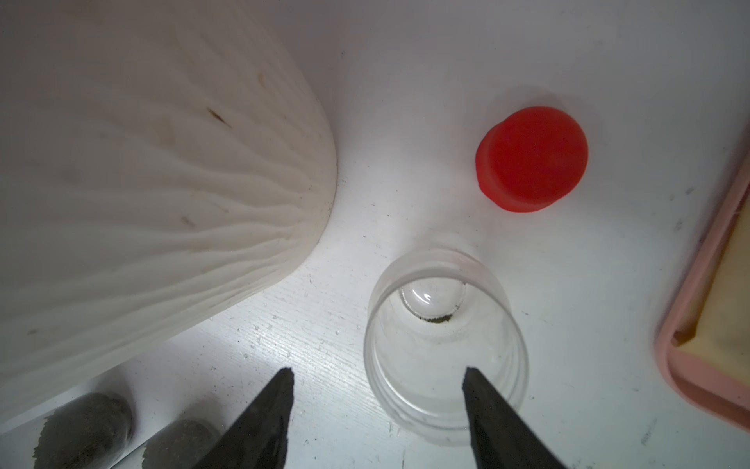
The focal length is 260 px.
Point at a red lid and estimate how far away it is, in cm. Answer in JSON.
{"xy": [532, 153], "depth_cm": 18.4}
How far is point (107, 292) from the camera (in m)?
0.072
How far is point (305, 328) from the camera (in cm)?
24.6
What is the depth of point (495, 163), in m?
0.189
